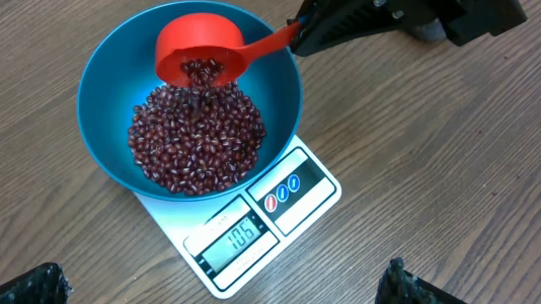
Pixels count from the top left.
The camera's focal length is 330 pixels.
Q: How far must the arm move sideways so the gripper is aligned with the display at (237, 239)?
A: Best guess: 1.0 centimeters to the right.
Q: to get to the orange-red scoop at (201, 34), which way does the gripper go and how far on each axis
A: Estimate: 1.5 centimeters to the left, 5.6 centimeters up and 14.7 centimeters forward.
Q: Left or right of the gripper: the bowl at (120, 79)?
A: Should be left.
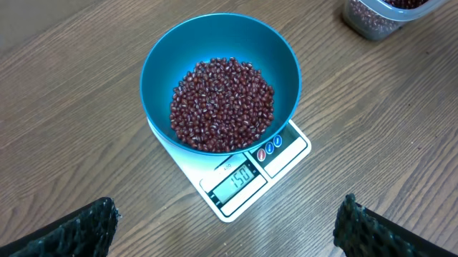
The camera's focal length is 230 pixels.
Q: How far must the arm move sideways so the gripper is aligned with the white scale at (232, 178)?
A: Best guess: 0.4 centimeters to the right.
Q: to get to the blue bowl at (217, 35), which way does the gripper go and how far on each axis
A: Estimate: 1.6 centimeters to the left, 5.0 centimeters up and 23.8 centimeters forward.
